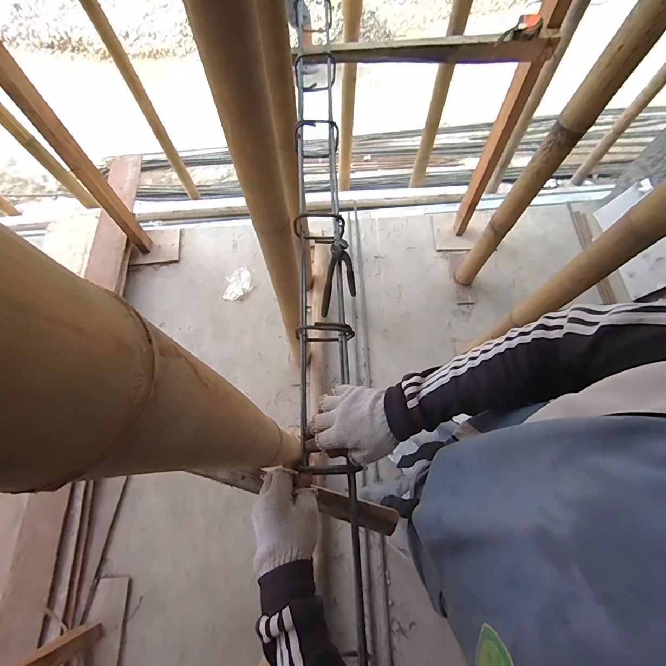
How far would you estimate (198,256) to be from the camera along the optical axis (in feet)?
6.240

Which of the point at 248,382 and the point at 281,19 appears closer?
the point at 281,19

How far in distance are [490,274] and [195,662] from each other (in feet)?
7.067

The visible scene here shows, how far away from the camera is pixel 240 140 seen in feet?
1.600

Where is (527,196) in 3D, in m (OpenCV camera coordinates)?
(0.686, -0.482, 1.228)

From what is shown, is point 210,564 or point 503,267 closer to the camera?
point 210,564

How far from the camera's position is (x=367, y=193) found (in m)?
2.290

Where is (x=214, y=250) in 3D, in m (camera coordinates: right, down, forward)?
(-0.653, -0.451, 1.915)

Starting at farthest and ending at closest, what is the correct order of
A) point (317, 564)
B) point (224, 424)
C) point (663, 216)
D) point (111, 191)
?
1. point (111, 191)
2. point (317, 564)
3. point (663, 216)
4. point (224, 424)

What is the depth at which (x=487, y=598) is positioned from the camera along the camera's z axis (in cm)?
28.8

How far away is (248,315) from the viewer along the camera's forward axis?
5.819 feet

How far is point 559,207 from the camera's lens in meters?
1.958

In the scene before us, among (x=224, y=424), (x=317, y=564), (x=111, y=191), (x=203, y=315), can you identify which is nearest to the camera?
(x=224, y=424)

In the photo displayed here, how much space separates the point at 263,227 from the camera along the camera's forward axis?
0.675 metres

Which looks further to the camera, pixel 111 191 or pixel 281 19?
pixel 111 191

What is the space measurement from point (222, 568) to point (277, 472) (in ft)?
4.308

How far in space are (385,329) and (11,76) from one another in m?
1.600

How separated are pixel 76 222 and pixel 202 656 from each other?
210.7 cm

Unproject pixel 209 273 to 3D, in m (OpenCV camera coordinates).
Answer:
(-0.661, -0.318, 1.870)

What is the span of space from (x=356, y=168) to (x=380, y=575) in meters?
2.596

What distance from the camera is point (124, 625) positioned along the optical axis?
140.4 cm

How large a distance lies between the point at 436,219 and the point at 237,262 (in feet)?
3.683

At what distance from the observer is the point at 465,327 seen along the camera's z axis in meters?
1.776
